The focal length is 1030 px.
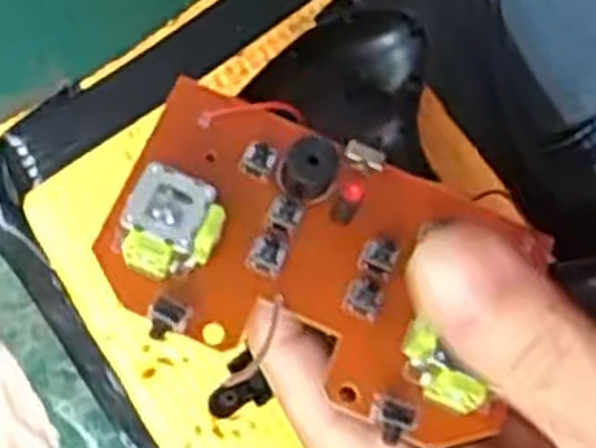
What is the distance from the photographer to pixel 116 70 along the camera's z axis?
299mm

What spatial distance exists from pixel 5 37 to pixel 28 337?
9.2 cm

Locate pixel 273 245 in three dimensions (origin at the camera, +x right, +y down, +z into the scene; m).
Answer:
(-0.005, 0.004, 0.218)

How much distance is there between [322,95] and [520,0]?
184 mm

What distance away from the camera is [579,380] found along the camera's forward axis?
6.95 inches

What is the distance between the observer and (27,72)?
31.0 centimetres

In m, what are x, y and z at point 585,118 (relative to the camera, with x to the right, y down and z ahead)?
(0.116, -0.043, 0.420)

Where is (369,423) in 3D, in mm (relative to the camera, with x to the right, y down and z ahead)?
(14, 40, 210)

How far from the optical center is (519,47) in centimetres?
44.9

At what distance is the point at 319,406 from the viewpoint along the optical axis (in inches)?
8.40

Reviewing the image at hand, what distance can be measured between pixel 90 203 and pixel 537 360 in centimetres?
15.3

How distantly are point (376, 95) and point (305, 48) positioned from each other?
2.5cm

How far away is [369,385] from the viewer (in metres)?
0.214

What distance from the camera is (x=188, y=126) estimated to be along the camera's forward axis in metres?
0.228

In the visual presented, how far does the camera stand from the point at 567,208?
44.4 cm

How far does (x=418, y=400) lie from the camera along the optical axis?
0.697 feet
